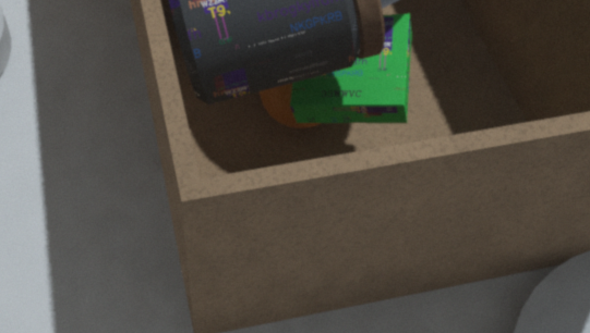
(1) Check whether the spot at pixel (369,49) lies at a greater depth than the spot at pixel (328,127). Answer yes or no.
Solution: No.
(2) am i right that the spot at pixel (347,244) is further from camera than the spot at pixel (338,179)
Answer yes or no.
Solution: Yes.
(3) The jar seen at (277,20) — depth? A rough figure will do.
Solution: 431 mm.
(4) The spot at pixel (310,156) is how far from the camera? A rough figure will do.
Solution: 603 mm.
(5) Please tell me the depth of the spot at pixel (98,32) as seen from the camera. A rough figure will do.
Solution: 666 mm.
(6) How much distance lies between the jar seen at (277,20) and the spot at pixel (338,179), point to point? A rough figure will do.
Solution: 99 mm.
(7) quick q: the spot at pixel (292,156) under 1400 mm from the cam? Answer yes or no.
Solution: Yes.
